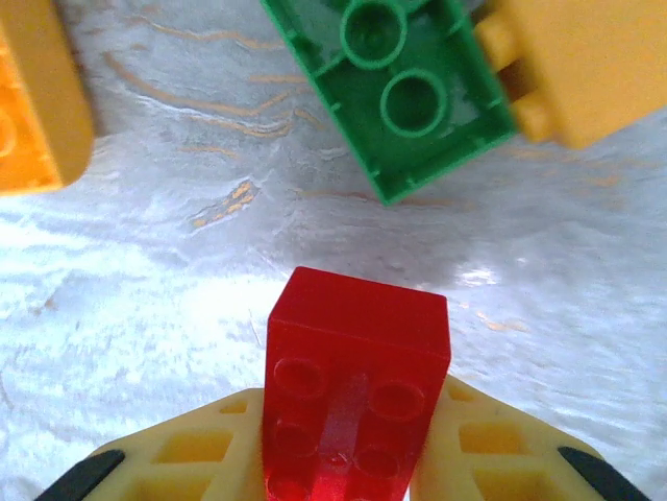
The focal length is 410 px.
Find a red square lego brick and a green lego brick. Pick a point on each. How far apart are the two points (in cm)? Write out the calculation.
Red square lego brick: pixel (357, 350), depth: about 6.5 cm
Green lego brick: pixel (401, 77), depth: about 8.1 cm
Offset across the image: about 5.1 cm
Depth offset = 8.1 - 6.5 = 1.6 cm
Total distance = sqrt(offset across the image^2 + depth offset^2) = sqrt(5.1^2 + 1.6^2) = 5.3 cm
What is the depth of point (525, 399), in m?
0.132
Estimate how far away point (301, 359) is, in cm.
6.8
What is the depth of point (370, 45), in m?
0.083
